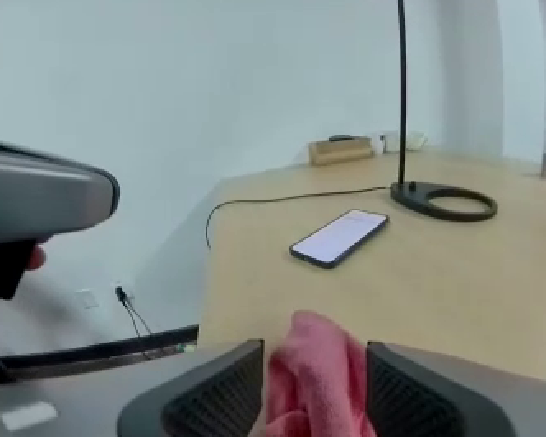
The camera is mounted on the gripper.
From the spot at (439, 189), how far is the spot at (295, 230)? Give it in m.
0.297
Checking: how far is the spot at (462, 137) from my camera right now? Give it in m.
1.064
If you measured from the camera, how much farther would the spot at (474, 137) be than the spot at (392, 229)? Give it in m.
0.662
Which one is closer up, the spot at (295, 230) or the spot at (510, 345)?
spot at (510, 345)
